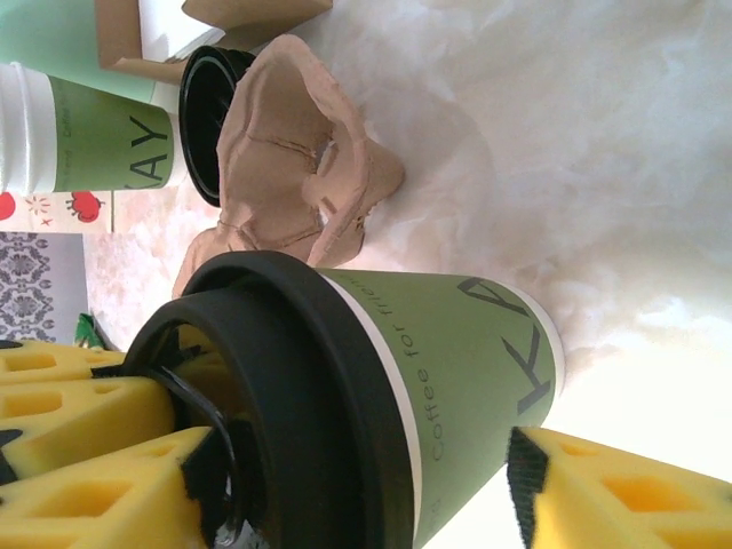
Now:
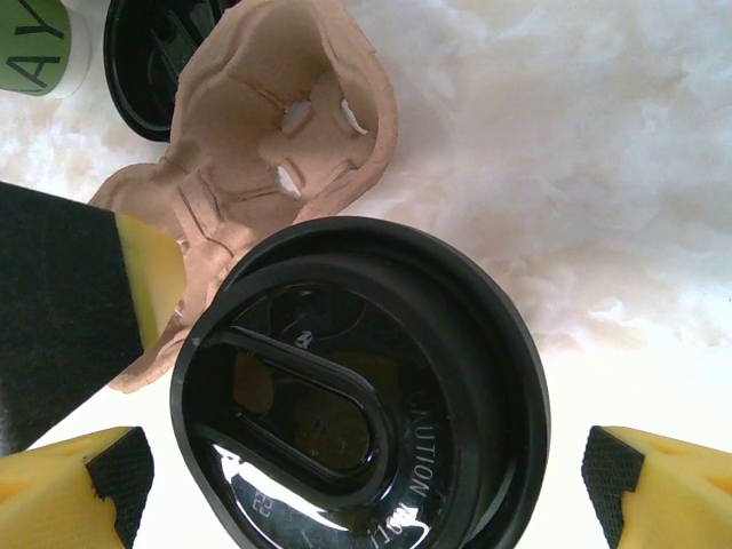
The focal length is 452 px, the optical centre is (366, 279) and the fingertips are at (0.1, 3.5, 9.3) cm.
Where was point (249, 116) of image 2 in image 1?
[282, 168]
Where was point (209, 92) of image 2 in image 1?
[240, 156]
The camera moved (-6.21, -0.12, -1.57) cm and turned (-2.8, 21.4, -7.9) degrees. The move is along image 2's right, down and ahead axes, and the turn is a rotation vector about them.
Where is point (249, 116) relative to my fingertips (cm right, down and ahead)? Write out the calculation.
Match in image 1: (282, 168)
Lens distortion: small
With the camera's turn undone = (282, 168) rotated by (2.8, -21.4, 7.9) degrees = (104, 100)
Shift in x = 104 - 249 = -145 px
Pixels from centre = 104 - 366 = -262 px
Depth = (focal length * move right - pixels from centre * move ahead) / shift = (452 * (-6.21) - (-262) * (-1.57)) / (-145) = (-2806.92 - 411.34) / (-145) = -3218.26 / (-145) = 22.2 cm
Right of the camera = (x - centre x) * depth / focal length = (249 - 366) * 22.2 / 452 = -5.7 cm
Down from the camera = (y - centre y) * depth / focal length = (116 - 279) * 22.2 / 452 = -8.0 cm
From the fingertips = (right, down, depth) - fingertips = (-5.7, -8.0, 22.2) - (0.1, 3.5, 9.3) = (-5.8, -11.5, 12.9) cm
Between the fingers? no
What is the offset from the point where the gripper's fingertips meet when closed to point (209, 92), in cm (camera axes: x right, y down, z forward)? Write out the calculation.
Match in image 1: (240, 156)
Lens distortion: small
With the camera's turn undone = (240, 156) rotated by (2.8, -21.4, 7.9) degrees = (48, 72)
Shift in x = 48 - 209 = -161 px
Pixels from centre = 48 - 366 = -318 px
Depth = (focal length * move right - pixels from centre * move ahead) / shift = (452 * (-6.21) - (-318) * (-1.57)) / (-161) = (-2806.92 - 499.26) / (-161) = -3306.18 / (-161) = 20.5 cm
Right of the camera = (x - centre x) * depth / focal length = (209 - 366) * 20.5 / 452 = -7.1 cm
Down from the camera = (y - centre y) * depth / focal length = (92 - 279) * 20.5 / 452 = -8.5 cm
From the fingertips = (right, down, depth) - fingertips = (-7.1, -8.5, 20.5) - (0.1, 3.5, 9.3) = (-7.2, -12.0, 11.2) cm
Between the fingers? no
